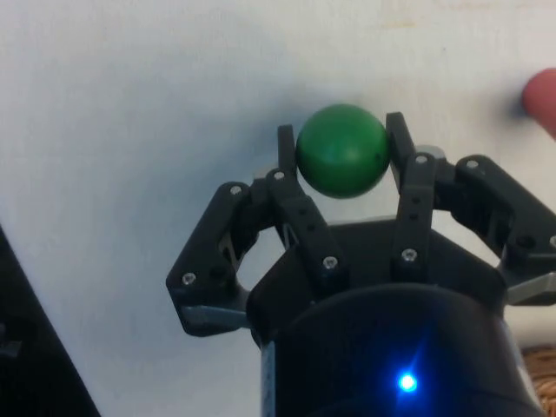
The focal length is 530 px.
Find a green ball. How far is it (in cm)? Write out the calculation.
Location: (342, 155)
Opposite edges: (342, 104), (342, 197)
Apparent span = 197 − 104 = 93 px
True span ≈ 3.6 cm
Distance = focal length × true span ÷ apparent span = 530 × 3.6 ÷ 93 = 20.5 cm
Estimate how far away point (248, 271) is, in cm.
35.6
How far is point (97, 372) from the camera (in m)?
0.416
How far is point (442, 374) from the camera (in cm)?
10.1
